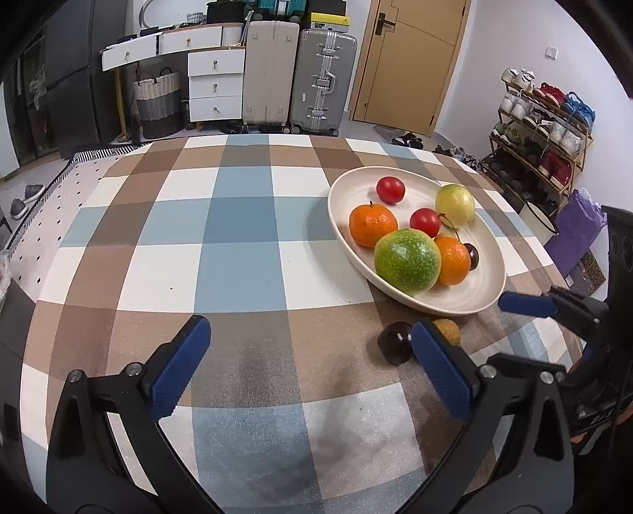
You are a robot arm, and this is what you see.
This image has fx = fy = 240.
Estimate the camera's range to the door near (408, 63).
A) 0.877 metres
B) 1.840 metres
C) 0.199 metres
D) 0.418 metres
B)
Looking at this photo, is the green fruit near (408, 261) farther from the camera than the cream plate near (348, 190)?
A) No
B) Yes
A)
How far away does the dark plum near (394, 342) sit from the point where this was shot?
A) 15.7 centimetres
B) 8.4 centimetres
A)
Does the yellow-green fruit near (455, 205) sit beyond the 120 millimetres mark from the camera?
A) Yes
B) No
A)
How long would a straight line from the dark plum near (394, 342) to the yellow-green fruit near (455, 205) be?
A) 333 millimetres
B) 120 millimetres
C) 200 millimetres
C)
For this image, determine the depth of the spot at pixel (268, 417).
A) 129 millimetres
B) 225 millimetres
A)
